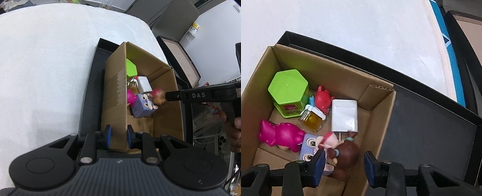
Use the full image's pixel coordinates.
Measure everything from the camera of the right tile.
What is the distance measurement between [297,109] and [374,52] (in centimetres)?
17.7

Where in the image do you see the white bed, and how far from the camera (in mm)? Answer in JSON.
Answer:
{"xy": [269, 15], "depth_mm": 304}

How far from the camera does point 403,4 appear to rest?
36.9 cm

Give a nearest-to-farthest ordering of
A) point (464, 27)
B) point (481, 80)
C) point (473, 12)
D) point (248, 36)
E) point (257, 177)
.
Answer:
point (257, 177)
point (248, 36)
point (481, 80)
point (464, 27)
point (473, 12)

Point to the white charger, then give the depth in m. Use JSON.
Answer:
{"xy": [345, 119], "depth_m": 0.242}

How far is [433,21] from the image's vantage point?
0.367 meters

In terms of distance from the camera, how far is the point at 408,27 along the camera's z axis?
1.143 ft

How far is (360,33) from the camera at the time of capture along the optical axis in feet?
1.069

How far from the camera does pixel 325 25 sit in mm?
319

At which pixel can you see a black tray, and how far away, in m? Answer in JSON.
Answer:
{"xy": [431, 126], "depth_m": 0.293}

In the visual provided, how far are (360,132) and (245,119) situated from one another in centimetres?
16.1

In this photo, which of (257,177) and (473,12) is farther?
(473,12)

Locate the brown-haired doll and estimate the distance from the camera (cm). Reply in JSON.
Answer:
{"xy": [345, 154], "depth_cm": 19.7}

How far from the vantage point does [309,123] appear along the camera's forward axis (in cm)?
23.1

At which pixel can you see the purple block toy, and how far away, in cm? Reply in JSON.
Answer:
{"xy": [310, 147], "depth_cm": 20.5}

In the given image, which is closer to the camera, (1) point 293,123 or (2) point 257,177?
(2) point 257,177

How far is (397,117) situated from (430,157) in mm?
94

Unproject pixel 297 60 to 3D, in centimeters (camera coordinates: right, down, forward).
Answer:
(-7.6, -4.6, 19.8)

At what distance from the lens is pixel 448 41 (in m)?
0.370

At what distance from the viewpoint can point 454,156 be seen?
0.939 ft

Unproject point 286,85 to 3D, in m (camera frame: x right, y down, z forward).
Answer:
(-0.093, -0.017, 0.206)

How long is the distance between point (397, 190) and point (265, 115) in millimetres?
218
